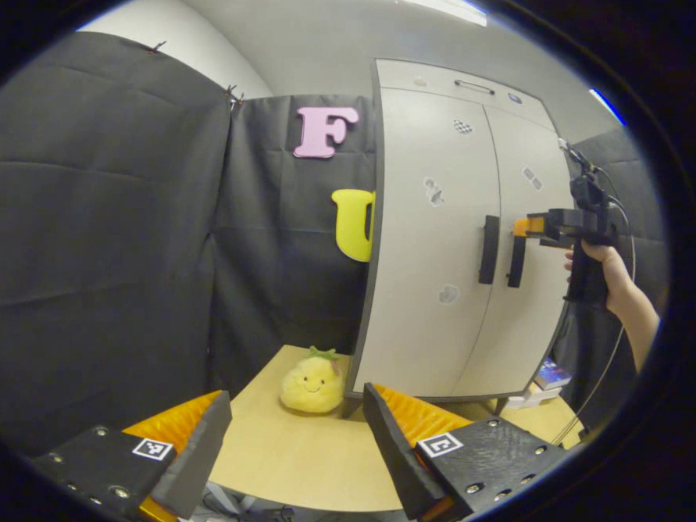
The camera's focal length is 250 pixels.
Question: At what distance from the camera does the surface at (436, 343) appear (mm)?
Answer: 519 millimetres

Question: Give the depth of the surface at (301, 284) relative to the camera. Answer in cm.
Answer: 98.3 centimetres

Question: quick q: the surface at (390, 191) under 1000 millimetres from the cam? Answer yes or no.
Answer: yes

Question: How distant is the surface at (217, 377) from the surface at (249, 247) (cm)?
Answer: 77.7 centimetres

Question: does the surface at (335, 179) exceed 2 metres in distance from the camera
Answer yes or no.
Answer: no

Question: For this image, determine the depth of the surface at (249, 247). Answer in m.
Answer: 0.945 metres

